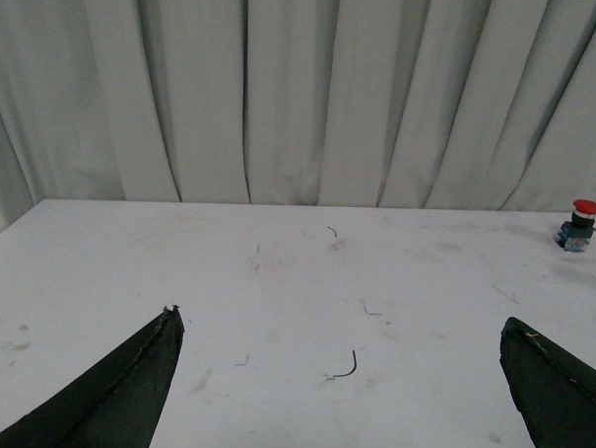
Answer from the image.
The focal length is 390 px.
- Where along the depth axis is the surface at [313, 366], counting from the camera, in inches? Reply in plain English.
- The camera is separated from the surface at [313, 366] by 15.7 in.
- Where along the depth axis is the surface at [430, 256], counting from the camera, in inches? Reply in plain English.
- The camera is separated from the surface at [430, 256] by 23.0 in.
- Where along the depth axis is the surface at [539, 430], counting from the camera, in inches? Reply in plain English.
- The camera is separated from the surface at [539, 430] by 3.3 in.
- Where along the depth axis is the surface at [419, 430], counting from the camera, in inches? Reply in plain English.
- The camera is separated from the surface at [419, 430] by 13.5 in.
